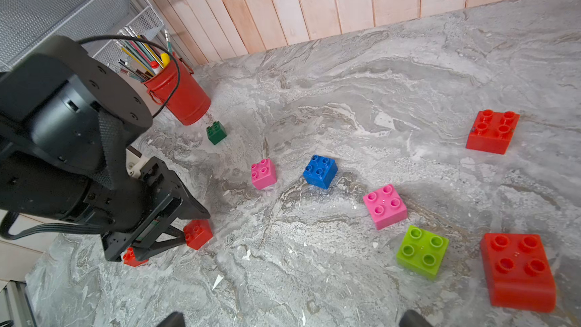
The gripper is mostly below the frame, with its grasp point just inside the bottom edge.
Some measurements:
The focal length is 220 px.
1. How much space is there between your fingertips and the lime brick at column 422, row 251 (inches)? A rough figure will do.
Approximately 6 inches
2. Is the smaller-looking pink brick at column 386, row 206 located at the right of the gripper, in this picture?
Yes
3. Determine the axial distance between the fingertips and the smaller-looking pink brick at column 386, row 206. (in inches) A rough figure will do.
Approximately 5 inches
